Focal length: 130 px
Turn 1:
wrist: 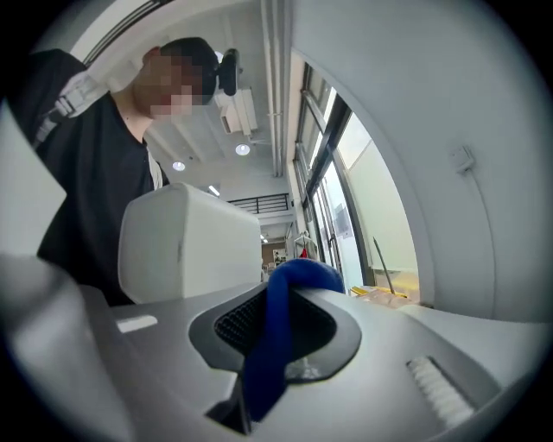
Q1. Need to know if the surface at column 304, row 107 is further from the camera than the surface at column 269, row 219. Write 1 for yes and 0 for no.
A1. 0

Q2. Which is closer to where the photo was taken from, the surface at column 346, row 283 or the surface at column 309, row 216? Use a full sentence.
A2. Of the surface at column 346, row 283 and the surface at column 309, row 216, the shallower in depth is the surface at column 346, row 283.

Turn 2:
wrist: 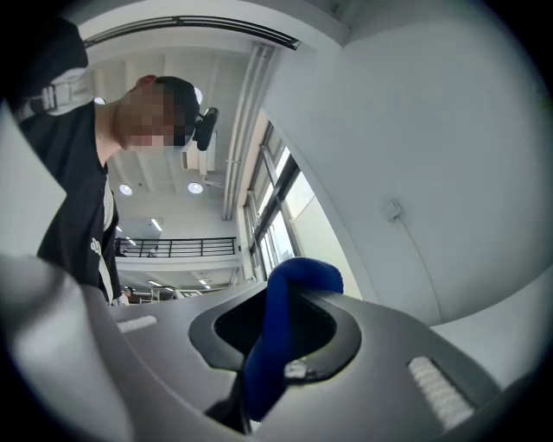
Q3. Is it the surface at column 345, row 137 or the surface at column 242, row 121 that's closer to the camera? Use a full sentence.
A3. Of the surface at column 345, row 137 and the surface at column 242, row 121, the one in front from the camera's view is the surface at column 345, row 137.

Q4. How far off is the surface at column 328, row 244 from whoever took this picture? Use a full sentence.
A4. The surface at column 328, row 244 lies at roughly 123 cm from the camera.

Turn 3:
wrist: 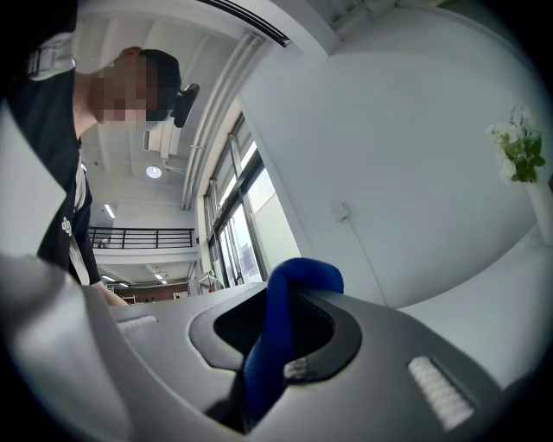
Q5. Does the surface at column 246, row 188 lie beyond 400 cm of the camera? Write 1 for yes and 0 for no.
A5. 0

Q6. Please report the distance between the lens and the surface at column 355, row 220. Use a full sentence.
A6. The surface at column 355, row 220 lies at roughly 61 cm from the camera.

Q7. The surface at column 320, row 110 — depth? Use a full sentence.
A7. In camera coordinates, the surface at column 320, row 110 has a depth of 71 cm.

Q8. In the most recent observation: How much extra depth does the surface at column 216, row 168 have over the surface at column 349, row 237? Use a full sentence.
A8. Relative to the camera, the surface at column 216, row 168 is deeper than the surface at column 349, row 237 by 288 cm.

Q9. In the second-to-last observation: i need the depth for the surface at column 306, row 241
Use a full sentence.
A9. From where the picture was taken, the surface at column 306, row 241 is about 157 cm away.

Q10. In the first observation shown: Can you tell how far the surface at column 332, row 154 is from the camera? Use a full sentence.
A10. Along the camera's viewing axis, the surface at column 332, row 154 is 161 cm out.

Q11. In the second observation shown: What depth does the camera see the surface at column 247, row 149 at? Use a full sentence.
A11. Relative to the camera, the surface at column 247, row 149 sits at a depth of 306 cm.

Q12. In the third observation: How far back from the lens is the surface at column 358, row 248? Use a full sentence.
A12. Looking through the camera, the surface at column 358, row 248 is about 59 cm away.

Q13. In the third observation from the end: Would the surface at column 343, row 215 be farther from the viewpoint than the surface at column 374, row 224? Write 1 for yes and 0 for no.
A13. 1

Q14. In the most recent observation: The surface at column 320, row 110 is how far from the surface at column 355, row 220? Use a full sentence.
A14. The Euclidean distance from the surface at column 355, row 220 to the surface at column 320, row 110 measures 76 cm.

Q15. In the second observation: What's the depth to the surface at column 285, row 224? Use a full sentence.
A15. Relative to the camera, the surface at column 285, row 224 sits at a depth of 187 cm.

